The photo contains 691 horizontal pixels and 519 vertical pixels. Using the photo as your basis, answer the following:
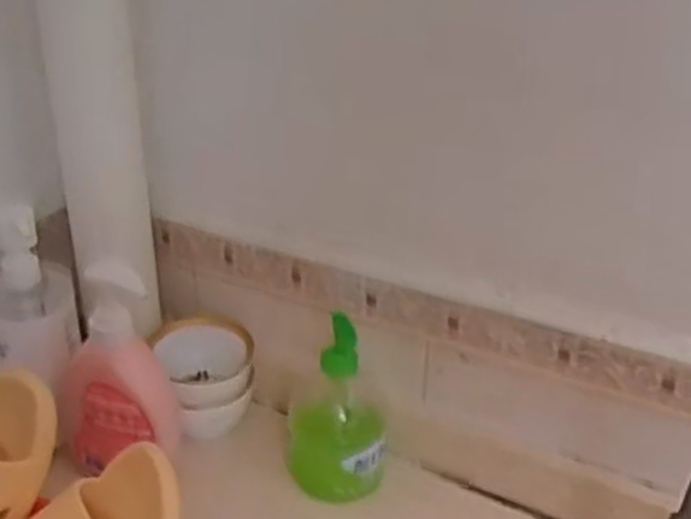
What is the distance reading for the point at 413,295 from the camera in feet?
2.414

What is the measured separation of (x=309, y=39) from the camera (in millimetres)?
687

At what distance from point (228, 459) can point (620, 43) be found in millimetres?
460

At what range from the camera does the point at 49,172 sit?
2.611 ft

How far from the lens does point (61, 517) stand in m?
0.519

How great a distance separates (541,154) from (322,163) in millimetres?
174

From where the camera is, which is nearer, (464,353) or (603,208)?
(603,208)

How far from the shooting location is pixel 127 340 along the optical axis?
69.3 centimetres

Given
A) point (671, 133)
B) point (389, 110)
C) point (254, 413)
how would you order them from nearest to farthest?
point (671, 133)
point (389, 110)
point (254, 413)

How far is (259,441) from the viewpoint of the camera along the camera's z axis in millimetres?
798

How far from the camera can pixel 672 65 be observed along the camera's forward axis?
2.034ft

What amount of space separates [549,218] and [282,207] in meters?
0.225

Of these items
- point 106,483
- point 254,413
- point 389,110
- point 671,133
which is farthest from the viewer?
point 254,413

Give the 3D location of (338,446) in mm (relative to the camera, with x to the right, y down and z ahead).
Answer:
(-6, 155, 726)

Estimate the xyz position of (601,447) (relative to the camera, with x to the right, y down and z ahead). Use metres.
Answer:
(0.194, 0.144, 0.690)

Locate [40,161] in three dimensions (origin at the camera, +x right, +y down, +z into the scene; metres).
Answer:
(-0.281, -0.090, 0.785)

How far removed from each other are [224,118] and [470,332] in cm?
27.3

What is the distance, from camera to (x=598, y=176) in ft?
2.146

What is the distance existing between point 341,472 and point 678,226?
12.62 inches

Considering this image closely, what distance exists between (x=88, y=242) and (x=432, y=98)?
0.335m

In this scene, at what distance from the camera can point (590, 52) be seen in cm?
63.6

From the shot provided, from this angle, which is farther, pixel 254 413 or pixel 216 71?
pixel 254 413
